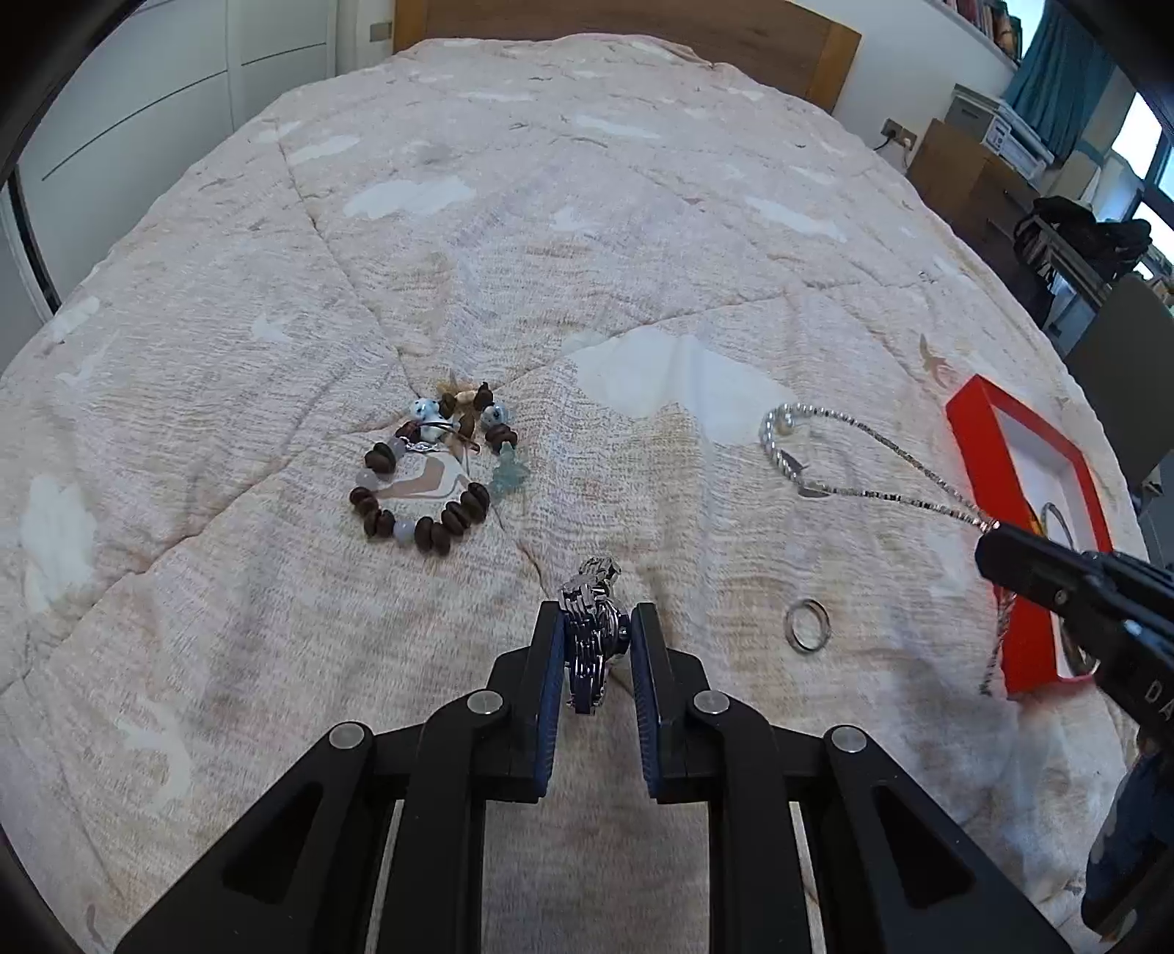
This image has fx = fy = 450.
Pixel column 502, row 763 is 55 mm above the bed.
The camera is 137 mm above the bed.
